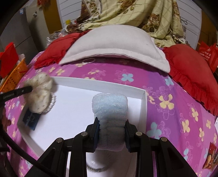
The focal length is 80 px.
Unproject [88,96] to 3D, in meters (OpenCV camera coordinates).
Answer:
(-0.052, -0.002, 0.204)

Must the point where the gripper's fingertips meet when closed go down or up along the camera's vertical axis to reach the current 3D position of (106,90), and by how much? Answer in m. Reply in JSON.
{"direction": "up", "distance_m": 0.050}

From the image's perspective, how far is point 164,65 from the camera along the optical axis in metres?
0.204

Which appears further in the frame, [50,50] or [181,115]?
[50,50]

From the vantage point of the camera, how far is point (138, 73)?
24.1cm

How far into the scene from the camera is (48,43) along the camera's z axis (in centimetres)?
52.7

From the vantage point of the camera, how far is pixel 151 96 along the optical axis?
0.624 ft

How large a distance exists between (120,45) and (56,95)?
0.246 metres

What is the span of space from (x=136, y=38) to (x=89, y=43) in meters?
0.161

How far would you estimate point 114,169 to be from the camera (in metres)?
0.109

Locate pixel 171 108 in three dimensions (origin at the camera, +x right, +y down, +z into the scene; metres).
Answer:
(0.149, 0.029, 0.162)

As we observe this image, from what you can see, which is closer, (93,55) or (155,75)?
(155,75)

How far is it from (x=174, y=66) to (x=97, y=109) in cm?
30.3

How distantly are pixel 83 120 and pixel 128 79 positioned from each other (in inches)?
6.26

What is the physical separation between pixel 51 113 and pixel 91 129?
0.164 metres

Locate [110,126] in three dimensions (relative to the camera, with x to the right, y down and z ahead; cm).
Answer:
(0.1, 3.3, 9.1)

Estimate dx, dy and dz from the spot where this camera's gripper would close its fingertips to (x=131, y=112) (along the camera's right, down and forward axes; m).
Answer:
(0.045, -0.004, 0.043)

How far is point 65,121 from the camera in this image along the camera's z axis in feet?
0.550

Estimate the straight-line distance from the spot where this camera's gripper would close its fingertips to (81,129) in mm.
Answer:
73

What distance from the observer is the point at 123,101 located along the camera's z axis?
0.105 meters

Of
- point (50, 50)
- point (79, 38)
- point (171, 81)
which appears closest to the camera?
point (171, 81)

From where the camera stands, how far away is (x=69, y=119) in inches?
6.75

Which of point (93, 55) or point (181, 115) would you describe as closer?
point (181, 115)

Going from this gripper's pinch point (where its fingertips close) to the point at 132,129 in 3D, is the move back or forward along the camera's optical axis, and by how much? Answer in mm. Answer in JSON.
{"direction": "back", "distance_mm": 42}

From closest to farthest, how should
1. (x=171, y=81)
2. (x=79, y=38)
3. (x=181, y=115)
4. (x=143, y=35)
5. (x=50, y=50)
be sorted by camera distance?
(x=181, y=115) → (x=171, y=81) → (x=143, y=35) → (x=79, y=38) → (x=50, y=50)

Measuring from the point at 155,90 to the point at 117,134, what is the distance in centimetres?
16.8

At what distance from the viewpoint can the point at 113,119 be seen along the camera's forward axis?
0.094 meters
